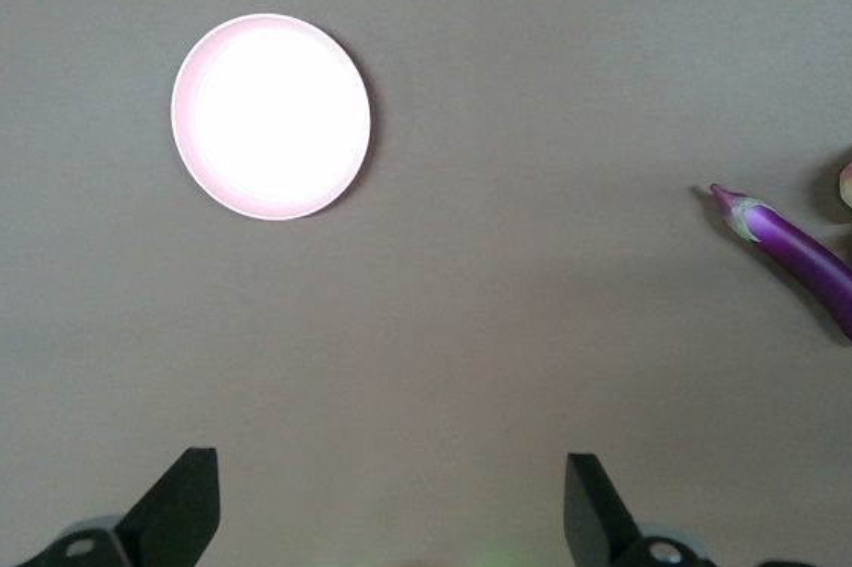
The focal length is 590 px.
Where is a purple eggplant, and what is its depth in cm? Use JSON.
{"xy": [817, 269], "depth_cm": 58.6}
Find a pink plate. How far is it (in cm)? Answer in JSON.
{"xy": [270, 107], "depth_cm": 59.3}
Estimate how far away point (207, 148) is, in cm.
60.1
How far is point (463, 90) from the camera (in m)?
0.590
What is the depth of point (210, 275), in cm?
64.5
